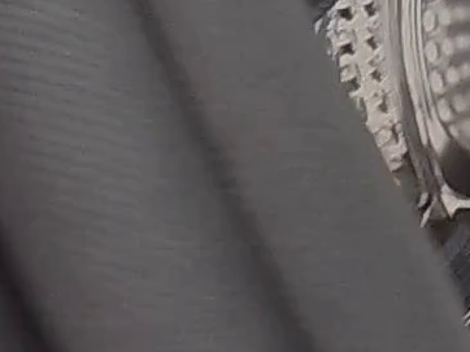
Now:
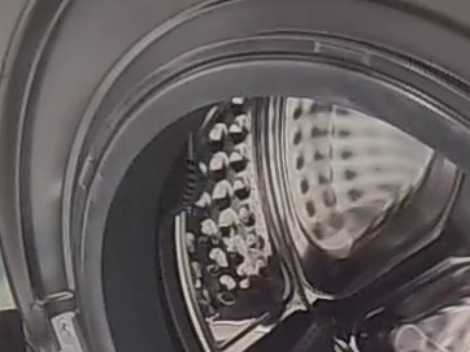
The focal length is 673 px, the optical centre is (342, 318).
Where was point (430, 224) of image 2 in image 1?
out of view
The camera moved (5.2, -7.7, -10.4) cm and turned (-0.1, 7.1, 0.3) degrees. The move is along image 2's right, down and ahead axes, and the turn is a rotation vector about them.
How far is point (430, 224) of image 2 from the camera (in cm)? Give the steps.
Same point in image 1: out of view, so can't triangulate
Estimated depth ≈ 56.8 cm
